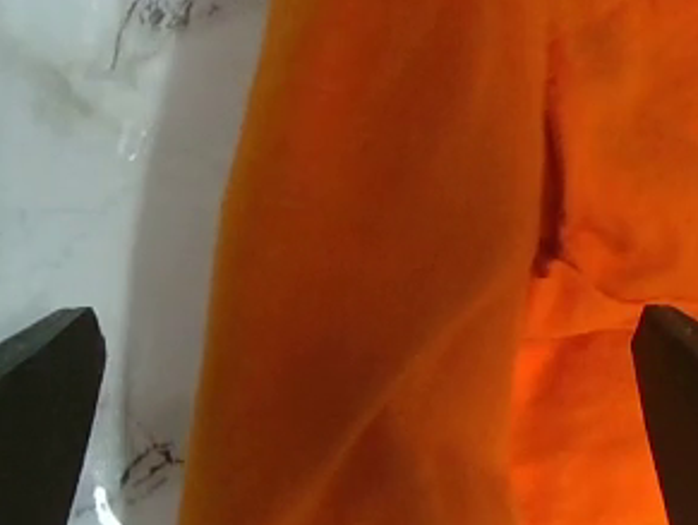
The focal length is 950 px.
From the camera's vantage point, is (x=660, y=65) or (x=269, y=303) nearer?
(x=269, y=303)

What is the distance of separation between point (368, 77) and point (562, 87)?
0.258ft

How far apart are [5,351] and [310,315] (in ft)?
0.132

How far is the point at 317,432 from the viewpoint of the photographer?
0.131 metres

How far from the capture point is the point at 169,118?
0.182 meters

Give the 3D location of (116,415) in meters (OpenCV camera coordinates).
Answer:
(-0.045, 0.030, 0.188)

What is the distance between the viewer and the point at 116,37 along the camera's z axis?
0.580 feet

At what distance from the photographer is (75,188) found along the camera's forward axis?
17.9cm

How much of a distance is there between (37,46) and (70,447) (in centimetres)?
7.6

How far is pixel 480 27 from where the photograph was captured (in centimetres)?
13.6

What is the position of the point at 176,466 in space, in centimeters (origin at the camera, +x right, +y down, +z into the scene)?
(-3.4, 4.0, 19.3)

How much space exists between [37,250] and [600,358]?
4.78 inches

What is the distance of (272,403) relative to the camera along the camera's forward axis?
129 millimetres

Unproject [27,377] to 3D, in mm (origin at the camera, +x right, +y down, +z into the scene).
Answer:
(-41, 15, 125)

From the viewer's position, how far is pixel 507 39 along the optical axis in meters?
0.145

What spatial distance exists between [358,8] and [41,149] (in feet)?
0.259

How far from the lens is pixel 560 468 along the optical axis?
8.27 inches

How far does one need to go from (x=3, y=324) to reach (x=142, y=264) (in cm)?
2.7

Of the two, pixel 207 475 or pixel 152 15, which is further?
pixel 152 15

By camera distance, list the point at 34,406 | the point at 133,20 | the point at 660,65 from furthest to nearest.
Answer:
1. the point at 660,65
2. the point at 133,20
3. the point at 34,406

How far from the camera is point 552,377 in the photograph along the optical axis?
211mm

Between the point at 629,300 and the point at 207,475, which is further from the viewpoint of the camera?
the point at 629,300

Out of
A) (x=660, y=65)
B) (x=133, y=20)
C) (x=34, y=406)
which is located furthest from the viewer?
(x=660, y=65)
